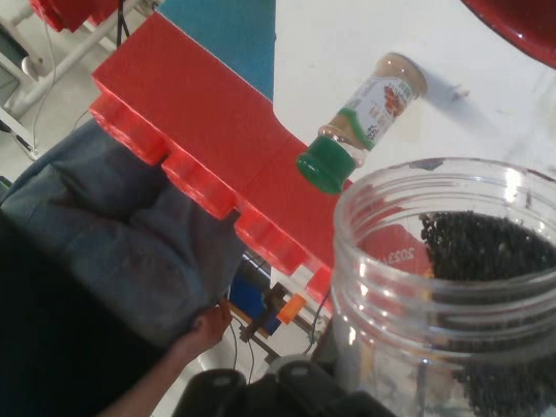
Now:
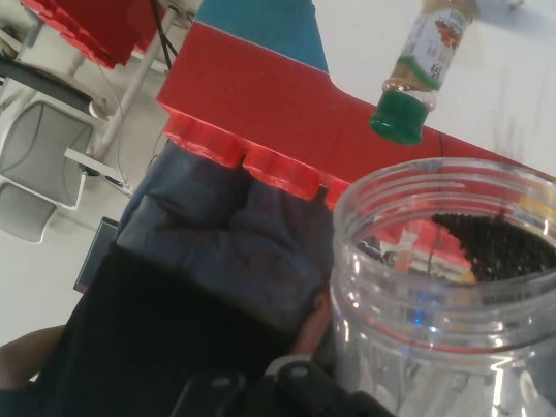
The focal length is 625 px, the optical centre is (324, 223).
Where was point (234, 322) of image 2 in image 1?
[103, 320]
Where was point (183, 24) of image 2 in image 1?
[145, 11]
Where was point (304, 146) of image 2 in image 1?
[229, 165]
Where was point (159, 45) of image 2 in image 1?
[115, 23]
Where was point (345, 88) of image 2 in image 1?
[284, 122]
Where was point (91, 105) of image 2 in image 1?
[25, 60]
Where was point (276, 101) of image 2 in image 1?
[214, 114]
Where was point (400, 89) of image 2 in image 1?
[334, 138]
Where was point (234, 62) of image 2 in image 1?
[183, 63]
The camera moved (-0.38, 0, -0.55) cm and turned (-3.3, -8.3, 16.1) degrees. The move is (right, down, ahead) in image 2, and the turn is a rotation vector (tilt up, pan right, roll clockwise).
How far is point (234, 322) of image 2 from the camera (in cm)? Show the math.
Same point in image 1: (103, 320)
Lens distortion: small
Corrected for the turn = (103, 320) rotated by (3.3, 8.3, -16.1) degrees = (230, 323)
Parallax in x = 230 - 234 = -4 px, too small to triangulate
Depth by eye: about 107.3 cm
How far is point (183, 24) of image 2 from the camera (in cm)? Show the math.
Same point in image 1: (145, 11)
Lens distortion: small
Corrected for the turn = (145, 11) rotated by (3.3, 8.3, -16.1) degrees = (181, 24)
Parallax in x = 181 - 183 = -2 px, too small to triangulate
Depth by eye: about 265.8 cm
